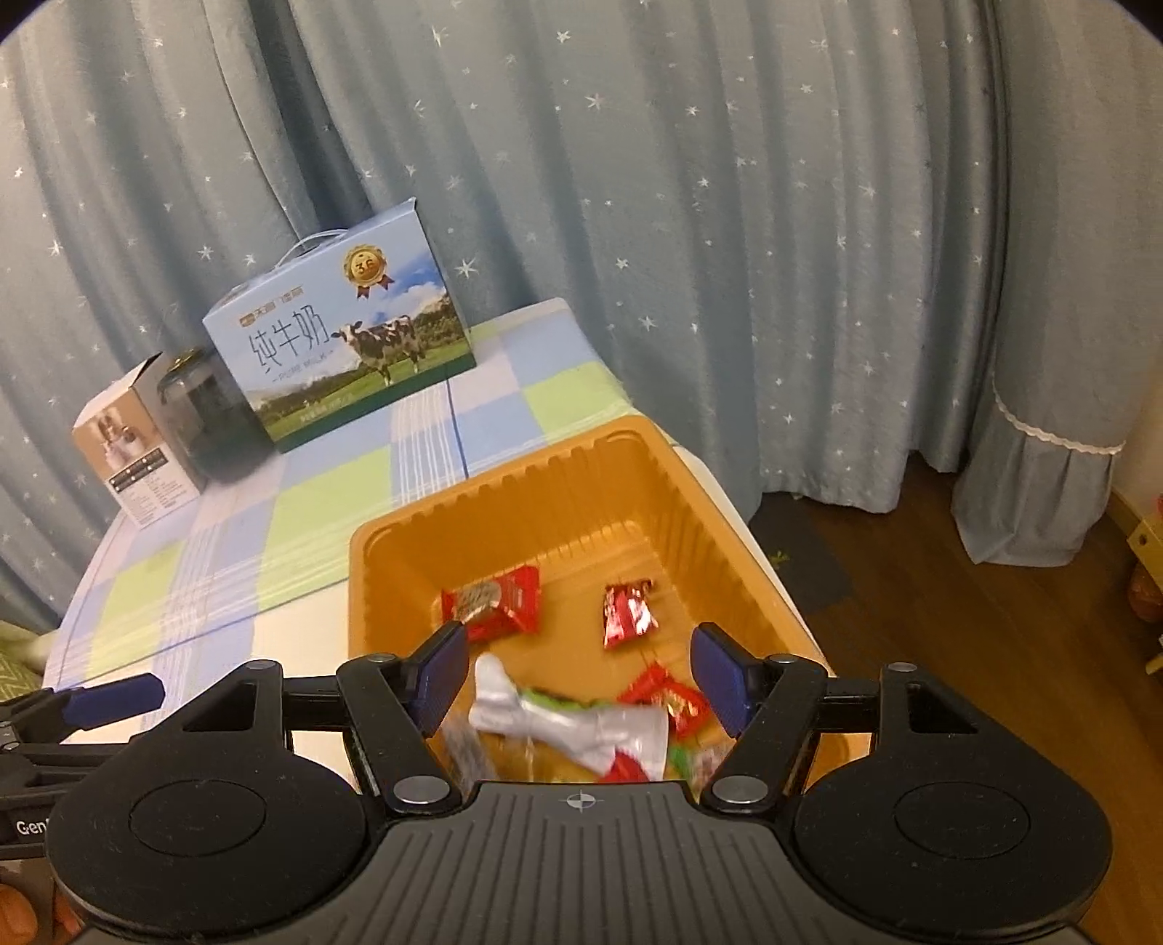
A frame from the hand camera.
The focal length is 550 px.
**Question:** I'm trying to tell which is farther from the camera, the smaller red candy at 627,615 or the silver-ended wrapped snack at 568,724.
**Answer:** smaller red candy

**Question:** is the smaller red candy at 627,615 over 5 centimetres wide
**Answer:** no

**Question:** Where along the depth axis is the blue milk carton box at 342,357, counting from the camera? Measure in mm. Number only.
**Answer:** 554

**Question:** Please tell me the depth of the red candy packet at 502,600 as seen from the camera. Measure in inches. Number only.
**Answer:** 12.5

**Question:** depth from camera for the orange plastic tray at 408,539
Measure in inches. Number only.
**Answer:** 13.7

